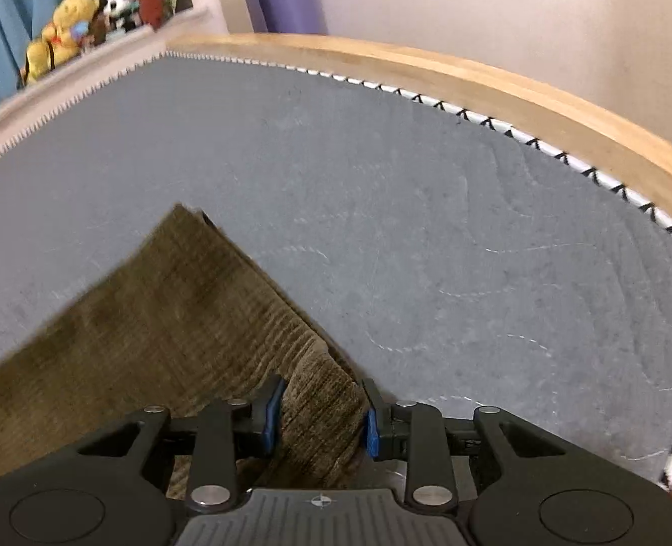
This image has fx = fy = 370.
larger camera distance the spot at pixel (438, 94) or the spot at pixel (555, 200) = spot at pixel (438, 94)
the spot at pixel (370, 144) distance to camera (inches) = 16
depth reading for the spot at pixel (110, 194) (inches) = 18
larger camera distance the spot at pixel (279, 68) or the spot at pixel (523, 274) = spot at pixel (279, 68)
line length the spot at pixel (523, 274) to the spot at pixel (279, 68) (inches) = 25
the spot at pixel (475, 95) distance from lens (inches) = 16
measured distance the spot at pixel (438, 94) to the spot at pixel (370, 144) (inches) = 5
